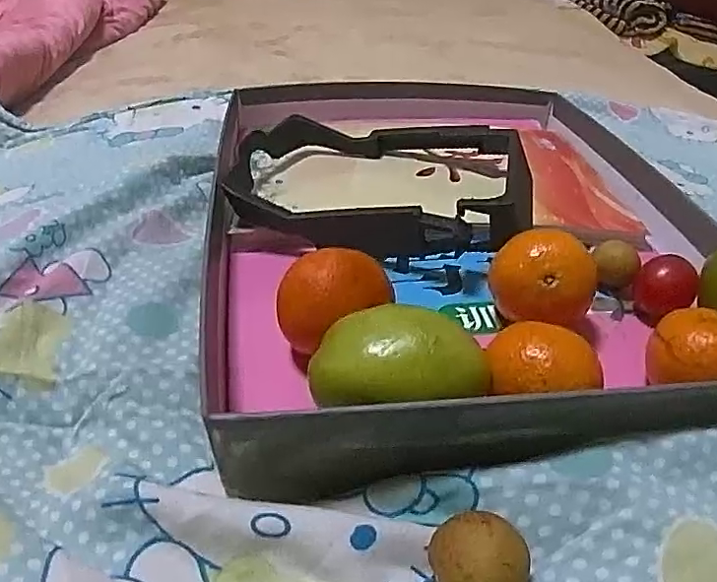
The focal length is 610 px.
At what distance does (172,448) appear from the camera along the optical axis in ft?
0.58

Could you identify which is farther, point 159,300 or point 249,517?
point 159,300

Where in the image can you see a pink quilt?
(11, 19)

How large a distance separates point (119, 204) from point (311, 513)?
20.4 cm

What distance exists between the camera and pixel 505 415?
15.7cm

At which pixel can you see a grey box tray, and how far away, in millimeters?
[513,432], 163 millimeters

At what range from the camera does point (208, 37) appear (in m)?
0.73

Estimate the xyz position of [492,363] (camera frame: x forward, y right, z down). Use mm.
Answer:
(176, 40, 21)

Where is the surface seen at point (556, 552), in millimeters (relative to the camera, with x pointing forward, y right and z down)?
(146, 54, 70)

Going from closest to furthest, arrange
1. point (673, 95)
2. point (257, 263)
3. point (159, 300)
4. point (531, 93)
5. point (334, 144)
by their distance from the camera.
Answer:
point (159, 300)
point (257, 263)
point (334, 144)
point (531, 93)
point (673, 95)

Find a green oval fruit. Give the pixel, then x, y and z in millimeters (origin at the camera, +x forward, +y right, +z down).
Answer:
[397, 355], at (161, 10, 17)

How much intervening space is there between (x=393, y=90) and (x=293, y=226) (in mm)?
191

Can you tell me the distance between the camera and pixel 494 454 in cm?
16.5

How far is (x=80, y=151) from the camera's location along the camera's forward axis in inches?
15.23

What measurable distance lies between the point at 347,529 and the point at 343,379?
4.0cm

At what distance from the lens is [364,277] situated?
0.20 m

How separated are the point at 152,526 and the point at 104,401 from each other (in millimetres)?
58

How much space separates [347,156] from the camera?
33.7 centimetres

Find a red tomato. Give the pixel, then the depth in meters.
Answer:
(666, 285), 0.229 meters

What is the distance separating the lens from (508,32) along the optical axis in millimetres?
810

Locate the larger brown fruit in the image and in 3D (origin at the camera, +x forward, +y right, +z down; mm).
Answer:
(481, 565), at (131, 29, 65)

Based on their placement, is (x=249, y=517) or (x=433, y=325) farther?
(x=433, y=325)
